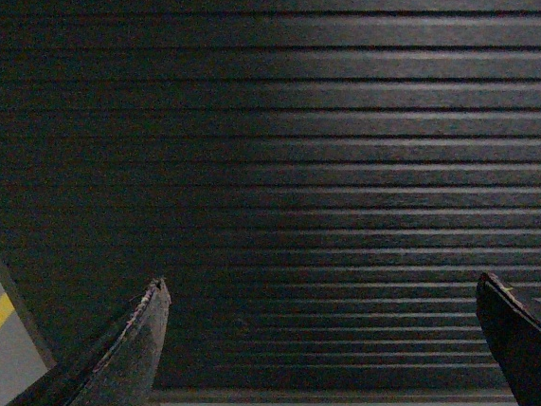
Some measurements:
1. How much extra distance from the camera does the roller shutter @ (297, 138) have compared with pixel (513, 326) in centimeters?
23.9
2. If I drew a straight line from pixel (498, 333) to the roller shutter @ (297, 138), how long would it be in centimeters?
25.0
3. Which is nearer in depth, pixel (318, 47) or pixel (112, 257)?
pixel (318, 47)
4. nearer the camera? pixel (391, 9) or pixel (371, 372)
pixel (391, 9)
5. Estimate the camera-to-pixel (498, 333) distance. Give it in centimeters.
8.8
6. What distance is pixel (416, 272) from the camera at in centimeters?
38.0
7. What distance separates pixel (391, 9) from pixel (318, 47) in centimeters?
5.8
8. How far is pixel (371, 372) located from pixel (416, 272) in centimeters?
15.8
